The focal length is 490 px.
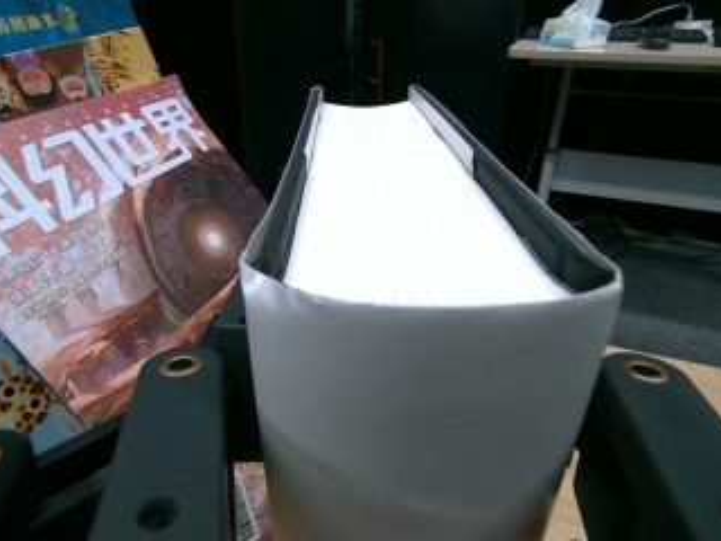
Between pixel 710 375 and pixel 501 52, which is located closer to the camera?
pixel 710 375

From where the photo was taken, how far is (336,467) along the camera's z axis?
6.3 cm

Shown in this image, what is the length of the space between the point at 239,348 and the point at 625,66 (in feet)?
4.327

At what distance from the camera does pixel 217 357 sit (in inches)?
3.05

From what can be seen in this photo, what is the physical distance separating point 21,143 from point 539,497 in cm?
26.0

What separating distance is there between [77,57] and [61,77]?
1.8cm

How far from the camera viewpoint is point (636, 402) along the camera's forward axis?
68mm

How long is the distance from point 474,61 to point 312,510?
160.1 centimetres

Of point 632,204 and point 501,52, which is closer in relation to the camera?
point 501,52

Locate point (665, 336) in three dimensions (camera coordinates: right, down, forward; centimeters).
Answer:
(88.5, 19.3, 144.4)

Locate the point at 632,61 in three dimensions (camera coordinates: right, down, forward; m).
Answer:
(0.616, -0.474, 1.127)

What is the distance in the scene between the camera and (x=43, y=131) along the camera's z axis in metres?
0.236

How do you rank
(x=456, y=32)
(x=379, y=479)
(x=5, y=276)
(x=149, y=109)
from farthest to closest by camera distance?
(x=456, y=32), (x=149, y=109), (x=5, y=276), (x=379, y=479)

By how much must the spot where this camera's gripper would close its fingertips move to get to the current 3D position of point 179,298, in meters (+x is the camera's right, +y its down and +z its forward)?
(-0.104, 0.009, 0.151)

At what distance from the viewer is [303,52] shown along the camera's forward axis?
1437mm

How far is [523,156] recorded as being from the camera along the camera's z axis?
1.796 metres

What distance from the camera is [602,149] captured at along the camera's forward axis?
5.646 feet

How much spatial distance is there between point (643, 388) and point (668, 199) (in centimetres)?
183.7

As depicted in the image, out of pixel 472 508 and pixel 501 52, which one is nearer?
pixel 472 508

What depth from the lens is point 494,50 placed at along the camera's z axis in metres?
1.400

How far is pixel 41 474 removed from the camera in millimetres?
64

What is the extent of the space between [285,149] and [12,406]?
134.8cm

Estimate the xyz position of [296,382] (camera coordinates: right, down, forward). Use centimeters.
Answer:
(-0.8, 1.4, 6.1)

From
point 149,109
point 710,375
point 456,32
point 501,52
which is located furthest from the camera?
point 456,32

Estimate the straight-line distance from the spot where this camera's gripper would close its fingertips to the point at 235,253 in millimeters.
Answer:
210

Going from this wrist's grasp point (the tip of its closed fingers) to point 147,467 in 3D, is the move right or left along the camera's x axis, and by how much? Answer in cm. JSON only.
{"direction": "left", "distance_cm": 2.9}

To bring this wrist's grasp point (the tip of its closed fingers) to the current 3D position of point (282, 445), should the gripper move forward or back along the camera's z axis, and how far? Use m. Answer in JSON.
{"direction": "back", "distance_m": 0.045}
